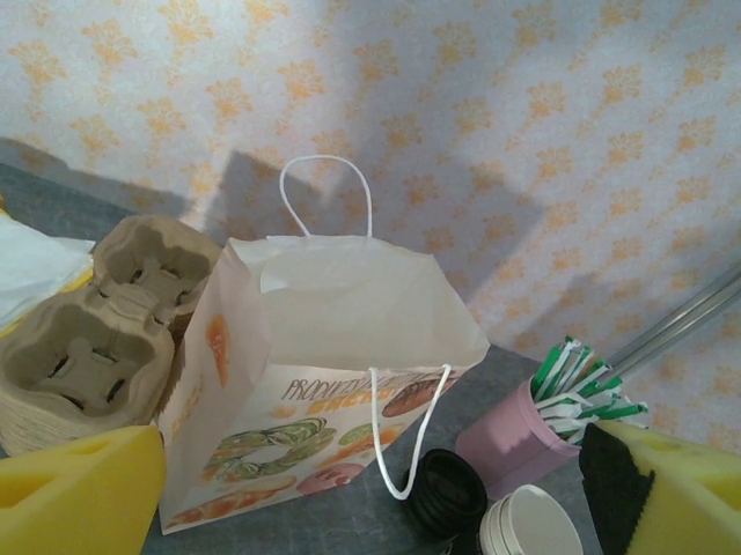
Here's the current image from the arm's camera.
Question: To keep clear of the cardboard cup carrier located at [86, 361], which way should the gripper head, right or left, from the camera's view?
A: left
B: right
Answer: B: right

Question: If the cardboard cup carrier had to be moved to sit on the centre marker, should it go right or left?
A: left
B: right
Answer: B: right

